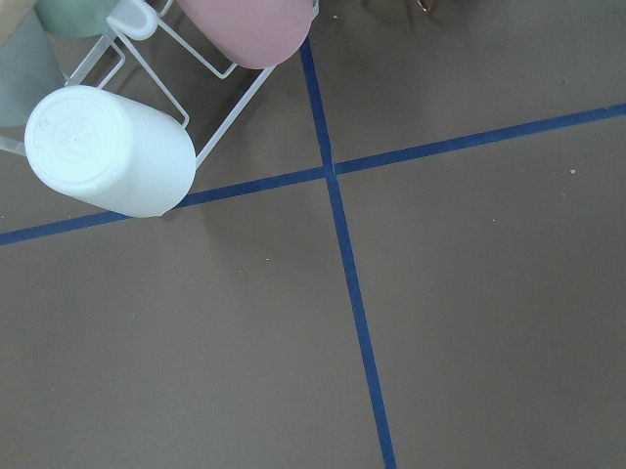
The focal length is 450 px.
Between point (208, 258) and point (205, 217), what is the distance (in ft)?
0.117

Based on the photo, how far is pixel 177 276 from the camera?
394 mm

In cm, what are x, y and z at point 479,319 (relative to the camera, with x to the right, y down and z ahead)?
(14.0, 6.9, 38.2)

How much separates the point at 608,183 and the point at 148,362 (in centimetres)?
41.8

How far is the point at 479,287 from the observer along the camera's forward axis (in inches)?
15.05

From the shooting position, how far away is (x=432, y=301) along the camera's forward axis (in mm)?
384

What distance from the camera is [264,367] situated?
0.391 metres

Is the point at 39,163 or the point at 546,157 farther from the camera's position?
the point at 546,157

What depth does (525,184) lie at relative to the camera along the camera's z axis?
380mm

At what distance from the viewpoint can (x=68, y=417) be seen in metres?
0.399

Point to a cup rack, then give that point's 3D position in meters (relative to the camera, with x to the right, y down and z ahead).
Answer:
(184, 43), at (-0.110, -0.165, 0.387)

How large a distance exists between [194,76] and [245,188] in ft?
0.346

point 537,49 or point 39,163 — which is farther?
point 537,49

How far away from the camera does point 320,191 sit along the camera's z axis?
1.273 feet

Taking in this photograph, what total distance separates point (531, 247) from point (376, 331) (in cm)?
14.8

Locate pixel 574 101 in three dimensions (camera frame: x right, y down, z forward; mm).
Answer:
(217, -113, 377)

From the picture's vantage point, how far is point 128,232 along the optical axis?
0.395m
